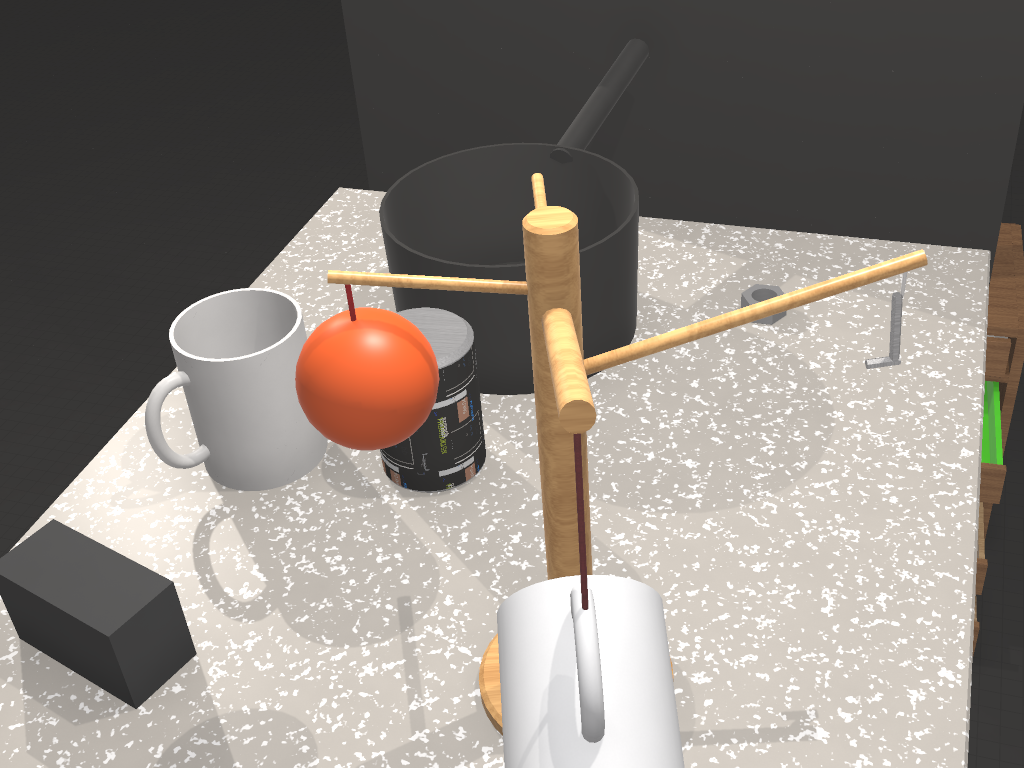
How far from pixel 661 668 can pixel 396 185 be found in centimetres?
53.4

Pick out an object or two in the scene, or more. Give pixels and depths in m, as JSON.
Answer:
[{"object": "ball", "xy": [367, 379], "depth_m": 0.546}, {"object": "mug", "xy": [240, 392], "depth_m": 0.822}]

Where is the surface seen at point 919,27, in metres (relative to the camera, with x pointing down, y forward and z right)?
(-0.305, 1.058, 0.348)

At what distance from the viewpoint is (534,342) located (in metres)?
0.565

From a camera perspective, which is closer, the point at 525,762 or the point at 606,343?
the point at 525,762

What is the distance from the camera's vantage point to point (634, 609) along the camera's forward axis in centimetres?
57.0

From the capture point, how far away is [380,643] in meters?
0.750

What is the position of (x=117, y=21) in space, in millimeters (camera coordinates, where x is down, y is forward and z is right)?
(-1286, 4394, -1400)

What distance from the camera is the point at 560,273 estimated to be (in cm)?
53.7

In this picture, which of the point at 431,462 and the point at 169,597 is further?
the point at 431,462

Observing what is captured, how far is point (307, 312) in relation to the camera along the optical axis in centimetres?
105.7

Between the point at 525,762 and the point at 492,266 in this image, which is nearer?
the point at 525,762

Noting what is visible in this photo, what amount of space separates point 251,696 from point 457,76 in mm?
706

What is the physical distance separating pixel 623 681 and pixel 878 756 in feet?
0.652

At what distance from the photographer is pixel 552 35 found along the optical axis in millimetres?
1168

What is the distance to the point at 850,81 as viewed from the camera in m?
1.104

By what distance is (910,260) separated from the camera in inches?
21.81

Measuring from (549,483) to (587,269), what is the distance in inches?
12.36
